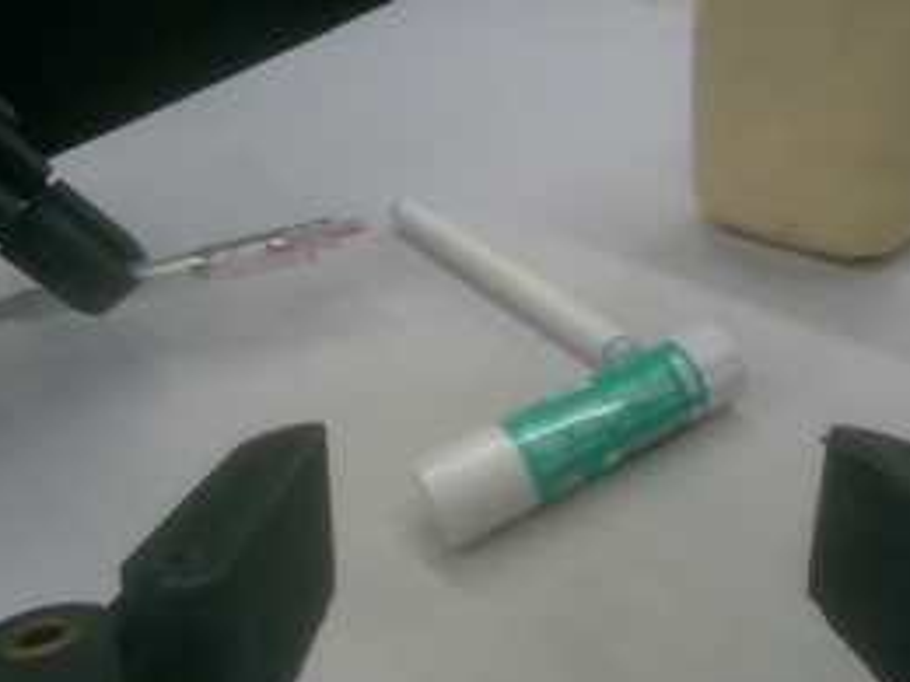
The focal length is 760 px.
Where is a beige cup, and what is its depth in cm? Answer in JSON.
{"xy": [841, 82], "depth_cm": 22.2}
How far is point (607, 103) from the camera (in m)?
0.395
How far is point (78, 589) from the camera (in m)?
0.219
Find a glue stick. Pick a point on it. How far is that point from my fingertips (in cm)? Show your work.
Where the fingertips would meet: at (562, 464), depth ≈ 11.2 cm
Glue stick: at (533, 456), depth ≈ 19.8 cm
Forward = object depth − fingertip depth = 19.8 − 11.2 = 8.6 cm
Right of the fingertips ≈ -0.1 cm
Down from the fingertips ≈ 0.3 cm
Distance = √(forward² + right² + down²) = √(8.6² + (-0.1)² + 0.3²) = 8.6 cm
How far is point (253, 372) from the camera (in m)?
0.278
